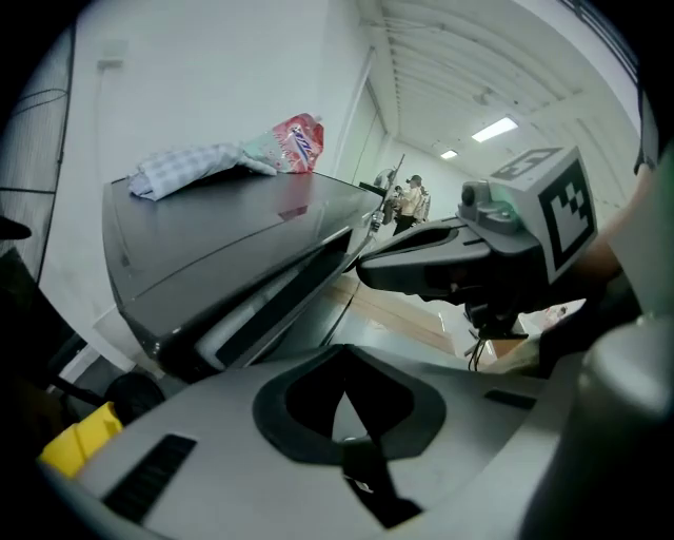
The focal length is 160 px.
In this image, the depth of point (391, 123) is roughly three hundred seven centimetres.
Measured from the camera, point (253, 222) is thirteen centimetres away.
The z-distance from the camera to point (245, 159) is twenty-four centimetres.
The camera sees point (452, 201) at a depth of three hundred eighty-three centimetres.
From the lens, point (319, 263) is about fourteen centimetres away.
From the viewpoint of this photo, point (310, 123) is thirty-nine centimetres away.
